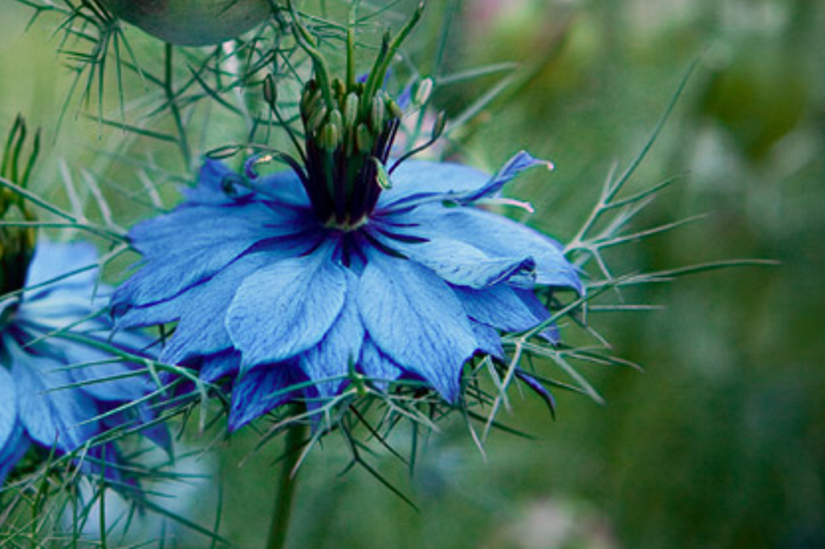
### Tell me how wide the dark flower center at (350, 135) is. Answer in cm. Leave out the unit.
0.9

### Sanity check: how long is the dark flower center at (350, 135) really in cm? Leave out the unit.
1.8

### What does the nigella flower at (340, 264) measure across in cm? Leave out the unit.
3.9

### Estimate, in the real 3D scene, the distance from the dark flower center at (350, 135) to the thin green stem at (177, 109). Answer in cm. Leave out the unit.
2.0

